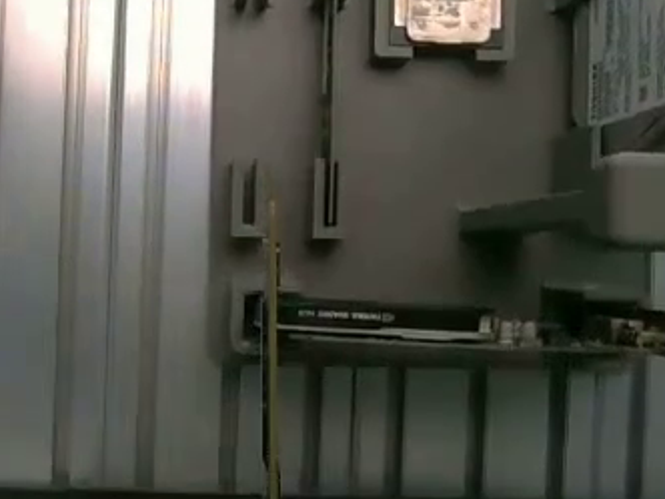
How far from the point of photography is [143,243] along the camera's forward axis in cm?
36.4

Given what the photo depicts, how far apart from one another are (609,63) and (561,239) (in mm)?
84

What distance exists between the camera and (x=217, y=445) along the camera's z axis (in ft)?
1.211

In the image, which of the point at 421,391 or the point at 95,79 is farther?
the point at 421,391

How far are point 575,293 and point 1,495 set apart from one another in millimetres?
277

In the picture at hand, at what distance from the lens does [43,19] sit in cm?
36.0

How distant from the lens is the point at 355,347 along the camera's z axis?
0.382 metres

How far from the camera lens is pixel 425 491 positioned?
386 mm

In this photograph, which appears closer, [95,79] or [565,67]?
[95,79]

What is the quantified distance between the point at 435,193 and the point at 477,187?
0.067ft

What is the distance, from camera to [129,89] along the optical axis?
1.198 feet

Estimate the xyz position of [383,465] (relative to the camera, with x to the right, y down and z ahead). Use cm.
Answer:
(2.4, 10.4, 38.3)

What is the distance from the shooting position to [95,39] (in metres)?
0.364

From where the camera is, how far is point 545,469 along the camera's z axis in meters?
0.397

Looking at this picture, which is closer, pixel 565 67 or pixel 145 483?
pixel 145 483

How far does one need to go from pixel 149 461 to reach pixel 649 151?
0.827 ft

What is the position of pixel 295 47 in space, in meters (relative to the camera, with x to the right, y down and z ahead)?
(-0.018, -0.095, 0.373)

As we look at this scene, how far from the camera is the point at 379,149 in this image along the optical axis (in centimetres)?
37.8

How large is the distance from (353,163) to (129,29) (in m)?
0.124

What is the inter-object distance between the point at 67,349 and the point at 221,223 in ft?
0.308

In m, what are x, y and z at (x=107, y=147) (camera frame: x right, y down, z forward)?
(-0.106, -0.048, 0.363)
